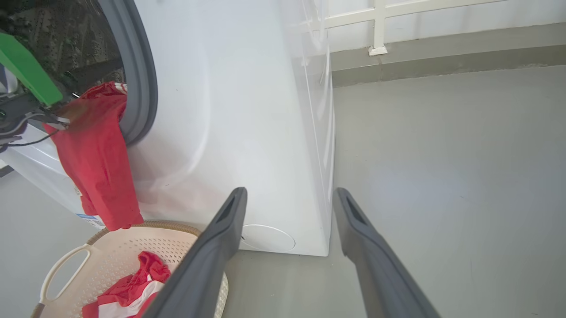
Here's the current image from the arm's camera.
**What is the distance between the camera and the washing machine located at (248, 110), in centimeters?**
19.5

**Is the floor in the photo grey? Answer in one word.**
Yes

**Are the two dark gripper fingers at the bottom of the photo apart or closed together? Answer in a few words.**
Apart, with a gap between them

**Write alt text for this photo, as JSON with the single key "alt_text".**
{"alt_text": "Wrist-camera view of a red cloth hanging at the round opening of a white laundry machine, above a cream basket holding red and white fabric."}

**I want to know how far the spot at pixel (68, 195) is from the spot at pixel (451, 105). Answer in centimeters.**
100.1

